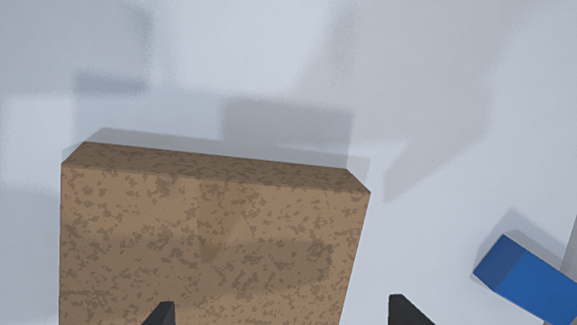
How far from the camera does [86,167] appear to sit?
0.445ft

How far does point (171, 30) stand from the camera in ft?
0.510

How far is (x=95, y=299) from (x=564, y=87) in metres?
0.230

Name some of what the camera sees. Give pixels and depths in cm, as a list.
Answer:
- box [204, 237]: 15.2 cm
- block [528, 283]: 20.9 cm

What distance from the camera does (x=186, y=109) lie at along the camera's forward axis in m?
0.166

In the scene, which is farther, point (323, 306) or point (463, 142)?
point (463, 142)

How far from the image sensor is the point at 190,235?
0.150m

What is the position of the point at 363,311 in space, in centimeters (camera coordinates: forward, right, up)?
(21.7, 4.0, -7.9)

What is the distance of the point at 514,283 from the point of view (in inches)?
8.17

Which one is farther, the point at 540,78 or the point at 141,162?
the point at 540,78

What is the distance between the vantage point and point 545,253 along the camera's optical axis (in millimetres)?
231

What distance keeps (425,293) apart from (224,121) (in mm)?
144

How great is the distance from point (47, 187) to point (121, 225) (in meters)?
0.045

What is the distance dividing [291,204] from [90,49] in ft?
0.312

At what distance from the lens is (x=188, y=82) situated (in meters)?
0.163

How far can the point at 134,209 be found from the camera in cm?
14.3

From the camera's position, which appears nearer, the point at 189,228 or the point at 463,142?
the point at 189,228

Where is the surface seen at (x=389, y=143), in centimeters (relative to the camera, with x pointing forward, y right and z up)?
(18.9, 4.7, 0.9)
